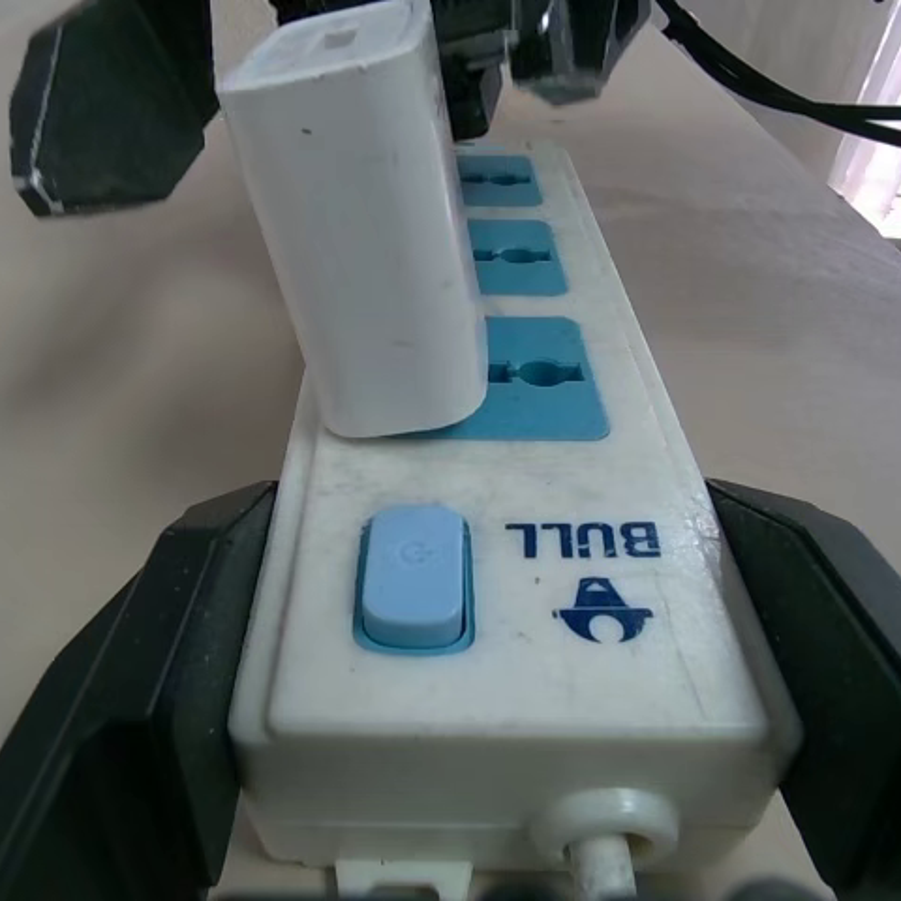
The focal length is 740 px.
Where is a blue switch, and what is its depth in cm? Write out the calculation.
Location: (412, 580)
Edge pixels: (357, 578), (468, 578)
Span in pixels = 468 − 357 = 111 px
Real span ≈ 1.2 cm
Distance = focal length × real span ÷ span in pixels = 740 × 1.2 ÷ 111 = 8.0 cm
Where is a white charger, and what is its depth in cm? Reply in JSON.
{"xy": [361, 226], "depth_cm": 8.2}
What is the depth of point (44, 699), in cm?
6.3
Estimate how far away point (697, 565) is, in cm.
8.5
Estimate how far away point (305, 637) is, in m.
0.078
